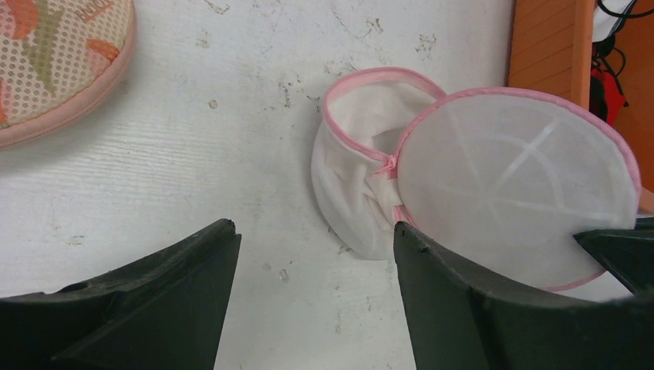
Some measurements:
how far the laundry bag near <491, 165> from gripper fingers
roughly 14.7 cm
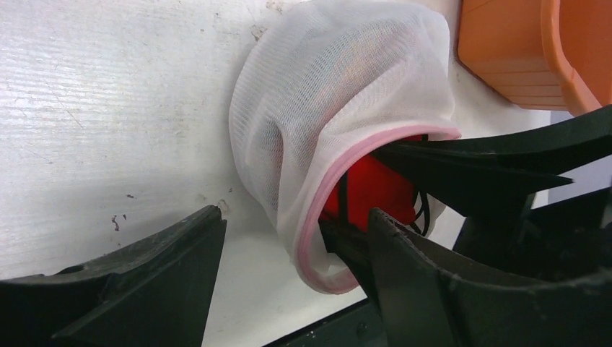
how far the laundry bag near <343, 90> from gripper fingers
roughly 6.3 cm
